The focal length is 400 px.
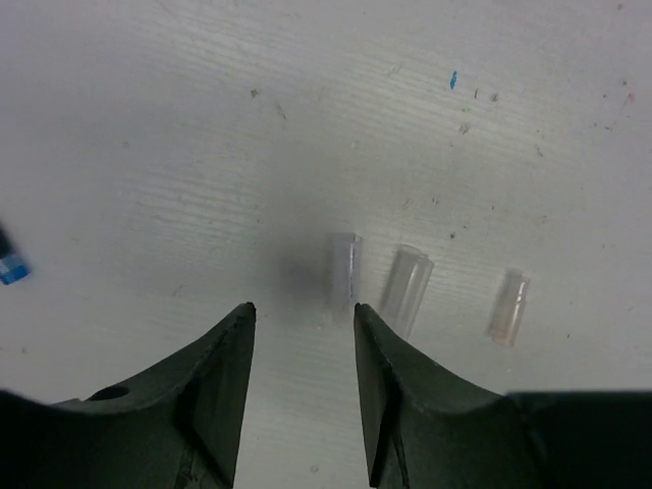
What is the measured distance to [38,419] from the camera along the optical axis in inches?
1.51

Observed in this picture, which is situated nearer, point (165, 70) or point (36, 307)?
point (165, 70)

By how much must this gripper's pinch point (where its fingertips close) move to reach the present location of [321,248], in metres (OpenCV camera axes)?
(0.003, -0.024, 0.025)

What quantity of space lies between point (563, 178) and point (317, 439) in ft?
0.56

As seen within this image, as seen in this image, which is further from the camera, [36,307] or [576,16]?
[36,307]

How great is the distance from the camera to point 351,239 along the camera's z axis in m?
0.17

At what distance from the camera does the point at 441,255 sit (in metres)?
0.18

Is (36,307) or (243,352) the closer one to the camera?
(243,352)

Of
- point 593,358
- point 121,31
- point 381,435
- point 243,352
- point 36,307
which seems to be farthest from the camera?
point 593,358

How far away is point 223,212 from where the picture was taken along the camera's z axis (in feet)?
0.55

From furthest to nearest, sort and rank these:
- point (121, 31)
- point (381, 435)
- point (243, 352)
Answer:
point (121, 31)
point (243, 352)
point (381, 435)

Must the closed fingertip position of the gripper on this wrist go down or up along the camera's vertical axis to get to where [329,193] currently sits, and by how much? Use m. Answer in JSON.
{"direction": "up", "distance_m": 0.047}

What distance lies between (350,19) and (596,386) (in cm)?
21.0

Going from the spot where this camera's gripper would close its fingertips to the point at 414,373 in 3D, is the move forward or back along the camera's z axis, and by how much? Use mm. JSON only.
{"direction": "back", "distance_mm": 62}

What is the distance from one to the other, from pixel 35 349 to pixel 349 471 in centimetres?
16.7

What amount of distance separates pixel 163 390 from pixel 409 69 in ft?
0.45

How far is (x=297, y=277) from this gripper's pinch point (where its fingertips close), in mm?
31

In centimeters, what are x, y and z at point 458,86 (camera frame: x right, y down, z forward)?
(5.0, -6.3, 15.5)

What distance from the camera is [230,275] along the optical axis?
17.5 centimetres

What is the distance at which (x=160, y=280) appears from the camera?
0.17 metres

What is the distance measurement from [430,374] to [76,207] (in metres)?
0.15

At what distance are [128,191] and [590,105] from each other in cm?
19.2

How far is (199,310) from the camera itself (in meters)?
0.18

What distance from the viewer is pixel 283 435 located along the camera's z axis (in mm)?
203

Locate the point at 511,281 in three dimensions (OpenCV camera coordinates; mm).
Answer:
(83, 16, 182)

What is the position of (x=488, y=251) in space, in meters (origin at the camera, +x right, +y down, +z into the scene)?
(0.070, 0.002, 0.177)

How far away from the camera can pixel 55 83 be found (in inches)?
5.85
